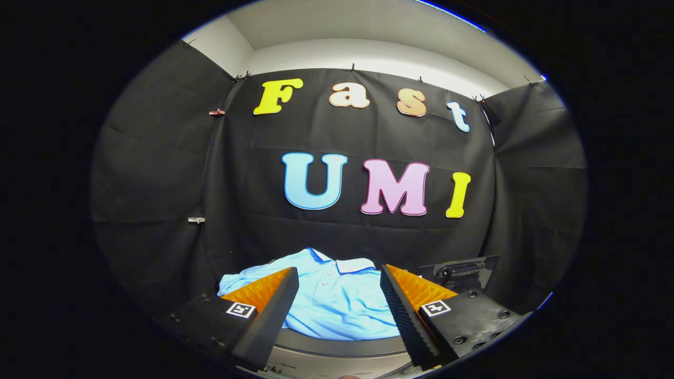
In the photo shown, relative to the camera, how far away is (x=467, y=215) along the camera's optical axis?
82.0 centimetres

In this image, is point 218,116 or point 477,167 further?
point 477,167

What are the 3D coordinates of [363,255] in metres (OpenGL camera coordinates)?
(0.115, -0.385, -0.839)

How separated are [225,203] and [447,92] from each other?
5.565 ft

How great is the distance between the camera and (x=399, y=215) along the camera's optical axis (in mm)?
836

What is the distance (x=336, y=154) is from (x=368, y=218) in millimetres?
402

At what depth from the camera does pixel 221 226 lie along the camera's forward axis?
0.773 m

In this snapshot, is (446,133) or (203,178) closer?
(203,178)

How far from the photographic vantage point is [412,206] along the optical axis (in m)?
0.832

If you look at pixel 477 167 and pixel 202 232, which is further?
pixel 477 167

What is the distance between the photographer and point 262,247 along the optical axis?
0.812m

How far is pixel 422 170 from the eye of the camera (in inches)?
32.71

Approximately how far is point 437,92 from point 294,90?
96.2 cm

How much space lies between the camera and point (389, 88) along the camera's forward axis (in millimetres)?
825

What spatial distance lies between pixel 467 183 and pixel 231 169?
137.1 cm

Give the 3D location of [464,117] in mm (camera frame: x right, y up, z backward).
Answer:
(880, 619, -846)

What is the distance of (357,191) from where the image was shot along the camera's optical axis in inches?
32.87
